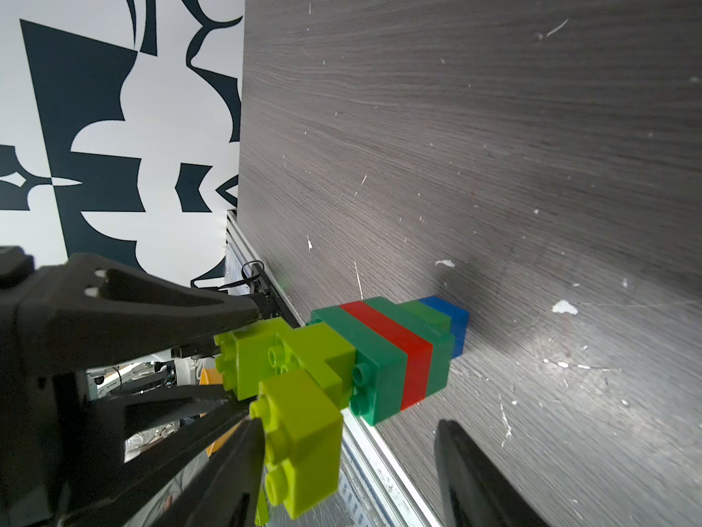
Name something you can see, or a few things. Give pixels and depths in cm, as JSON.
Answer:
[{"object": "grey table", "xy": [542, 136], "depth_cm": 15.5}, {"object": "toy blocks", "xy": [386, 361], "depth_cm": 13.8}]

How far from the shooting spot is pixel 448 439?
81 mm

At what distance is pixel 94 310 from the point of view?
0.101 meters

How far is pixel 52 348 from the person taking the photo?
9.4 cm

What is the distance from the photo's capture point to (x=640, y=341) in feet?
0.426

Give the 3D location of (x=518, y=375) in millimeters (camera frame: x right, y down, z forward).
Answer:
(101, 63, 177)

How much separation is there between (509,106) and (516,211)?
0.056 metres

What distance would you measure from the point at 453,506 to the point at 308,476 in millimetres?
47

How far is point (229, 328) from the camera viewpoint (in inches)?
5.40

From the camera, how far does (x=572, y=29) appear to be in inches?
5.56

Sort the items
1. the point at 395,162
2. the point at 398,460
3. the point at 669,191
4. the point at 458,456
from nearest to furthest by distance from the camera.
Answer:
the point at 458,456 < the point at 669,191 < the point at 395,162 < the point at 398,460

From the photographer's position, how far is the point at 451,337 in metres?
0.167

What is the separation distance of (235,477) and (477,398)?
0.178m

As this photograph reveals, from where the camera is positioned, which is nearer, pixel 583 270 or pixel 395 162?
pixel 583 270

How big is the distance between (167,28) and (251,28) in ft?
0.513

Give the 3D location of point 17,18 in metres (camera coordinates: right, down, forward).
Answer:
(-0.489, -0.336, 0.443)

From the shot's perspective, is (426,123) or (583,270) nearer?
(583,270)

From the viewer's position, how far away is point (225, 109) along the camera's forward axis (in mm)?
621
